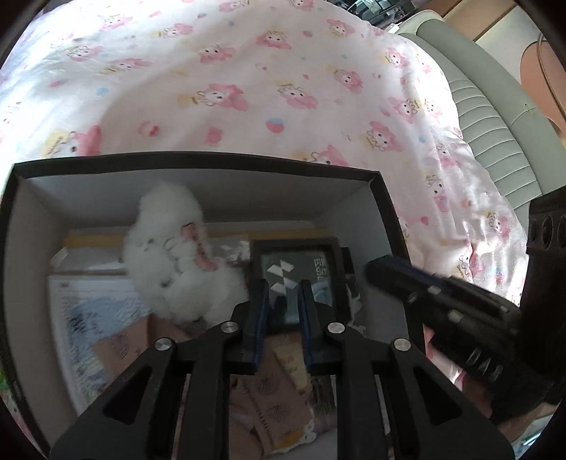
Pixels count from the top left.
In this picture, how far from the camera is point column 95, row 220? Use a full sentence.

By my estimate, point column 95, row 220 is 13.1 centimetres from the camera.

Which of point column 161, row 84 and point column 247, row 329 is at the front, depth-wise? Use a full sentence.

Comparing point column 161, row 84 with point column 247, row 329, the nearer to the camera is point column 247, row 329.

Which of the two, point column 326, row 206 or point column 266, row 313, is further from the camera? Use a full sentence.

Between point column 326, row 206 and point column 266, row 313, the more distant from the lens is point column 326, row 206.

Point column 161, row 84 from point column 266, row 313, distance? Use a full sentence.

The distance from point column 161, row 84 to point column 266, row 313 is 31.7 centimetres.

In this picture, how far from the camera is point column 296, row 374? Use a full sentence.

By my estimate, point column 296, row 374 is 14.2 centimetres from the camera.

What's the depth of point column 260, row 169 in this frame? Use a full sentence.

By my estimate, point column 260, row 169 is 14.0 centimetres from the camera.

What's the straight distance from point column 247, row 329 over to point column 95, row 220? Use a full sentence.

Measured in 3D, the distance from point column 247, row 329 to point column 95, row 220 is 15.8 centimetres.

